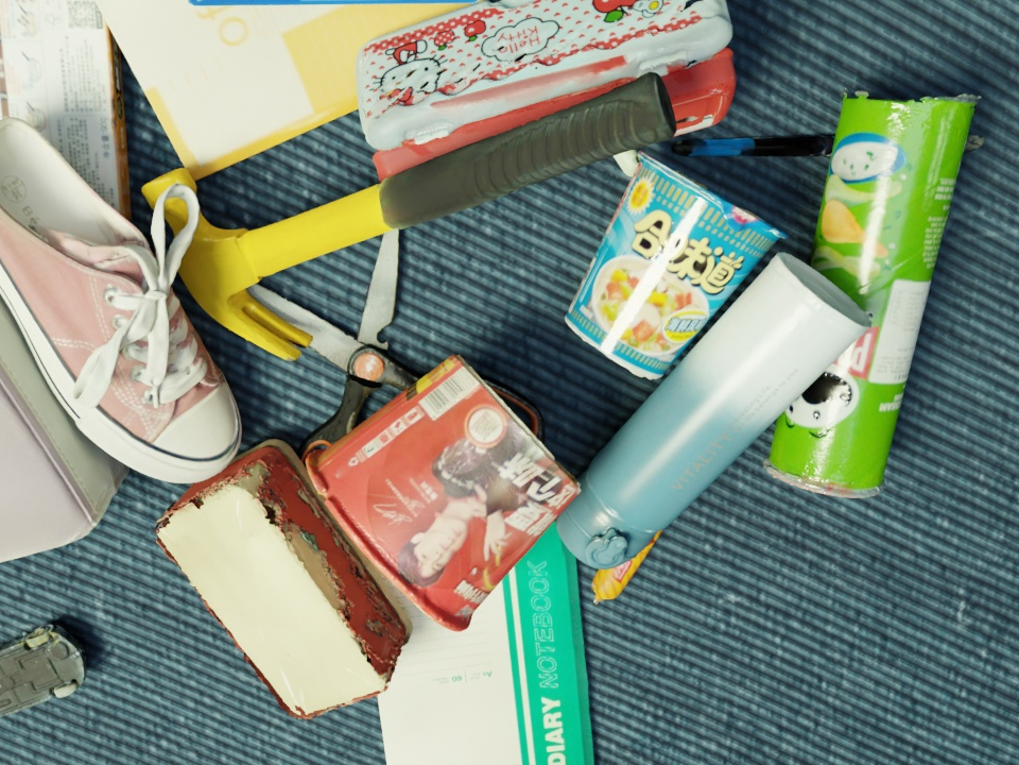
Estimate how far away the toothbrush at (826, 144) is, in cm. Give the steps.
Edges: (671, 144), (983, 144)
Actual span across the line of sight ≈ 19.2 cm
Span in the image = 983 − 671 = 312 px
Focal length ≈ 970 px
Distance from the camera = focal length × actual span ÷ span in the image = 970 × 19.2 ÷ 312 = 59.7 cm
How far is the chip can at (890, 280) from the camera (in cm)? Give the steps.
Edges: (911, 99), (824, 494)
Actual span across the line of sight ≈ 24.2 cm
Span in the image = √((911 − 824)² + (494 − 99)²) = 404 px
Distance from the camera = focal length × actual span ÷ span in the image = 970 × 24.2 ÷ 404 = 58.1 cm
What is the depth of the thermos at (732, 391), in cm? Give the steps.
Edges: (832, 281), (566, 546)
Actual span across the line of sight ≈ 22.5 cm
Span in the image = √((832 − 566)² + (546 − 281)²) = 375 px
Distance from the camera = focal length × actual span ÷ span in the image = 970 × 22.5 ÷ 375 = 58.2 cm
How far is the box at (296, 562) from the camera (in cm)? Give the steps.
Edges: (213, 477), (359, 701)
Actual span across the line of sight ≈ 17.0 cm
Span in the image = √((359 − 213)² + (701 − 477)²) = 267 px
Distance from the camera = focal length × actual span ÷ span in the image = 970 × 17.0 ÷ 267 = 61.8 cm
